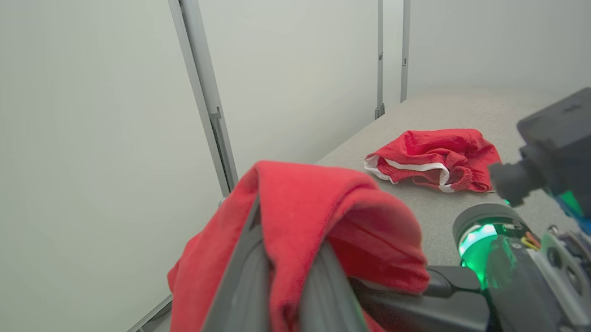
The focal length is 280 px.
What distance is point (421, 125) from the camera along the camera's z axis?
2.629 feet

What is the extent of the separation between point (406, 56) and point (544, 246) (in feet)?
4.93

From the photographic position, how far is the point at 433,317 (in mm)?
111

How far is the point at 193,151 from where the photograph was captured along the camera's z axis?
72.1cm

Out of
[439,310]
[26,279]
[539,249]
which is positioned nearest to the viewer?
[439,310]

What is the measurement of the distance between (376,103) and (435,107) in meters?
0.64

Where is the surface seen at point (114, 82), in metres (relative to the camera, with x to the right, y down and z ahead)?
(-0.366, -0.170, 0.545)

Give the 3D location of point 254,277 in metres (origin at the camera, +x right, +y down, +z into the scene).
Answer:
(-0.009, 0.026, 0.064)

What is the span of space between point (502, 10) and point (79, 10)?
1387mm

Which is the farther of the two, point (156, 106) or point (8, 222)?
point (156, 106)

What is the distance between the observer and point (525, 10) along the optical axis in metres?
1.02

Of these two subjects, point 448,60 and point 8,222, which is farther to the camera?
point 448,60

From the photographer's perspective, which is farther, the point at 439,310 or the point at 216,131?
the point at 216,131

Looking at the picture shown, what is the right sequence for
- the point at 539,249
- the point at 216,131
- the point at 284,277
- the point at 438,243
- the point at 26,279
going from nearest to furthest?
the point at 284,277 < the point at 539,249 < the point at 438,243 < the point at 26,279 < the point at 216,131

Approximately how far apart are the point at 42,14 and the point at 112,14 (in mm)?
117

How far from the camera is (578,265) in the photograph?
0.350 ft

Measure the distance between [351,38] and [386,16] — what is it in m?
0.32

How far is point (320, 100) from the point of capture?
1145 millimetres

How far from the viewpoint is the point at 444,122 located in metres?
0.80

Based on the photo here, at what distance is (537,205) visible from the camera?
0.43 m

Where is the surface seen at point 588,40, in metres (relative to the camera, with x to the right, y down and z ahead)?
(1.048, -0.449, 0.944)

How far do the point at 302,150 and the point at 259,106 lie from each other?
0.998 feet

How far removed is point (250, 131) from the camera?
873 mm
